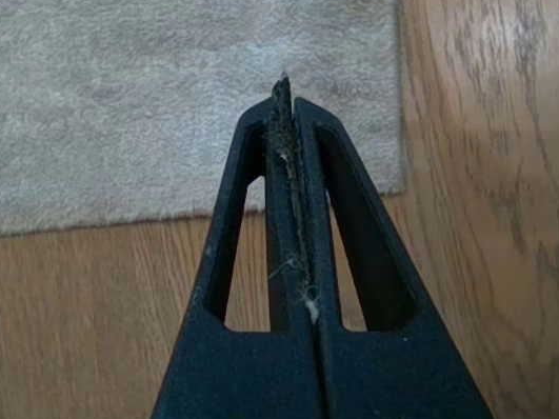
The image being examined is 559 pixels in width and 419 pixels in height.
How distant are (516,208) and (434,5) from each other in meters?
0.182

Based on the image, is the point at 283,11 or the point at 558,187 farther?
the point at 558,187

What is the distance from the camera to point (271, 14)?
1.749ft

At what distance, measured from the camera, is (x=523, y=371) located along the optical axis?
0.607 m

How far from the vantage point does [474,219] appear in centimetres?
58.1

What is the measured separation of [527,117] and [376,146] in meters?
0.130

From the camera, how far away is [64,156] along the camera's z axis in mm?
547

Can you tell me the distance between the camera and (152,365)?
0.588 meters

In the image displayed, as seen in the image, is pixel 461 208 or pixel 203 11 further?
pixel 461 208

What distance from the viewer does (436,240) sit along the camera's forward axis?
583 millimetres

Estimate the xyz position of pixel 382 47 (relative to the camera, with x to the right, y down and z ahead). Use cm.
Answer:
(8.1, -13.0, 54.1)

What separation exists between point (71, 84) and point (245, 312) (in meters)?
0.234

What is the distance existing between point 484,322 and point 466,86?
201mm

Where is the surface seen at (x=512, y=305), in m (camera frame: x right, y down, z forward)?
(0.195, 0.080, 0.596)

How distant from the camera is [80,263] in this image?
0.570 m

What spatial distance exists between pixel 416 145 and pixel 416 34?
0.092 metres

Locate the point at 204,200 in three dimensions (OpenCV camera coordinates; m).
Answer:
(-0.062, -0.008, 0.546)

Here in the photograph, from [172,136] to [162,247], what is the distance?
0.096m

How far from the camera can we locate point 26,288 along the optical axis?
57.3 cm

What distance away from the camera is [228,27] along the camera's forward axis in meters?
0.534
